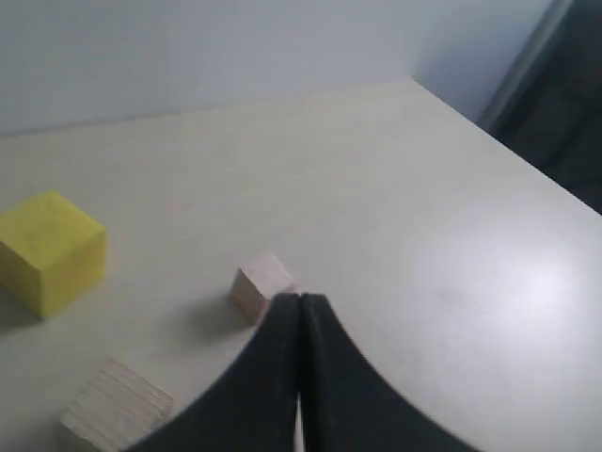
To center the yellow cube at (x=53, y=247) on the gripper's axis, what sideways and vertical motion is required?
The in-plane displacement from the gripper axis to the yellow cube at (x=53, y=247) amounts to 18.1 centimetres to the left and 7.6 centimetres down.

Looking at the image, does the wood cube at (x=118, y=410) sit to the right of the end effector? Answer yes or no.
No

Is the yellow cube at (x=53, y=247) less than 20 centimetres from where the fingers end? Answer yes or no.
No

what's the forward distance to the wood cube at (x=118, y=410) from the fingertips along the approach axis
The fingertips would draw level with the wood cube at (x=118, y=410) after a forward move of 12.4 centimetres.

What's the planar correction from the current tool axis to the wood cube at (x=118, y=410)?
To line the gripper up with the wood cube at (x=118, y=410) in its own frame, it should move 11.3 centimetres to the left and 14.6 centimetres down.

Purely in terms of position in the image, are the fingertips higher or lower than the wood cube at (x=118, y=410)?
In the image, the fingertips appear higher than the wood cube at (x=118, y=410).

